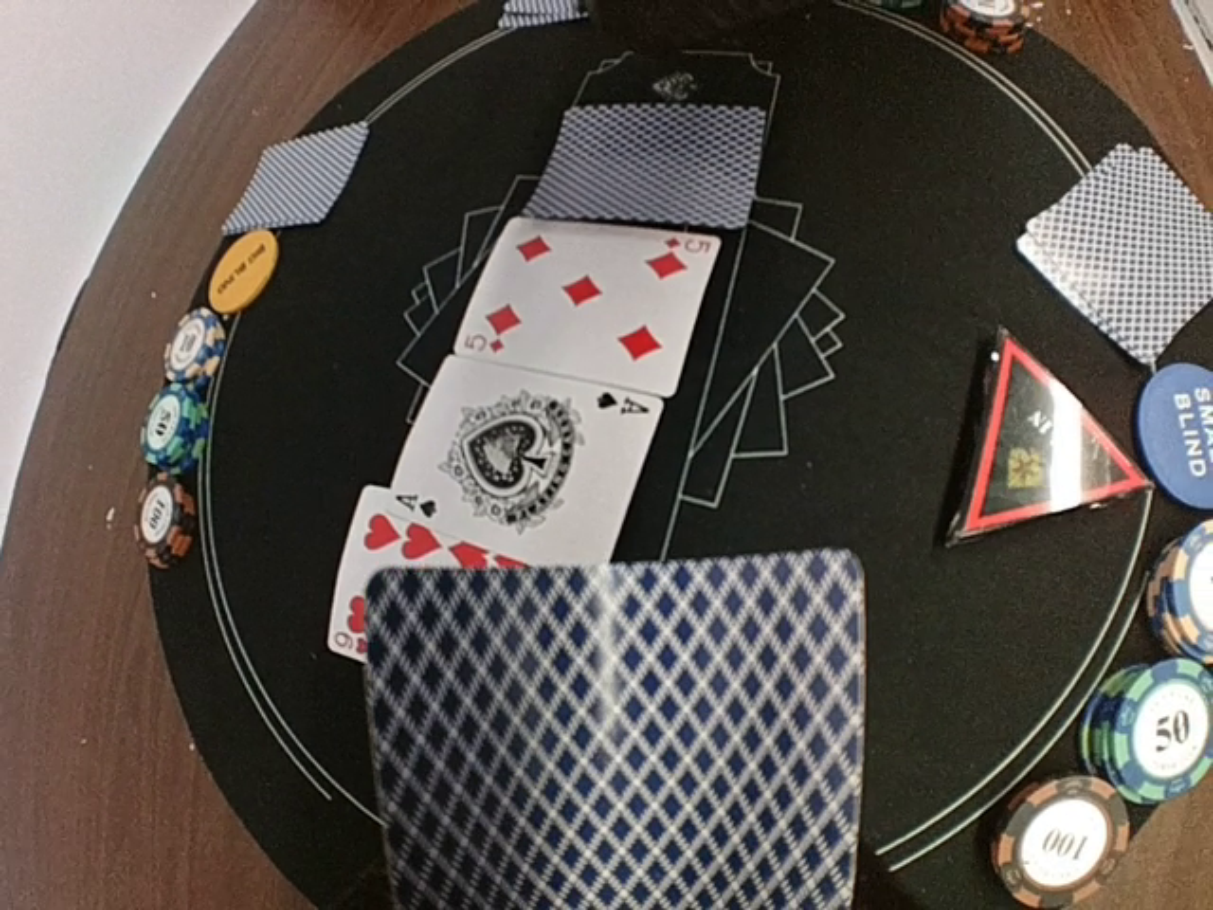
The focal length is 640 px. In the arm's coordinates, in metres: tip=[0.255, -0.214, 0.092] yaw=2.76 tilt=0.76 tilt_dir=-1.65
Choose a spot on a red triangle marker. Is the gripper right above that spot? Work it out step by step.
Red triangle marker: at (1047, 455)
Where the gripper would land: (709, 743)
Error right in the picture ≈ 0.102 m
Error up in the picture ≈ 0.073 m
Picture right, in the arm's axes = (cos(yaw), sin(yaw)) = (cos(2.76), sin(2.76)) = (-0.928, 0.372)
Picture up, in the arm's axes = (-sin(yaw), cos(yaw)) = (-0.372, -0.928)
Move = error right × picture right + error up × picture up = 0.102 × (-0.928, 0.372) + 0.073 × (-0.372, -0.928) = (-0.122, -0.030) m
New position = tip + move = (0.255, -0.214) + (-0.122, -0.030) = (0.133, -0.244) m
Length of the move = √((-0.122)² + (-0.030)²) = 0.126 m
Lined up (within 0.02 m)? 0.126 ≥ 0.02, so no
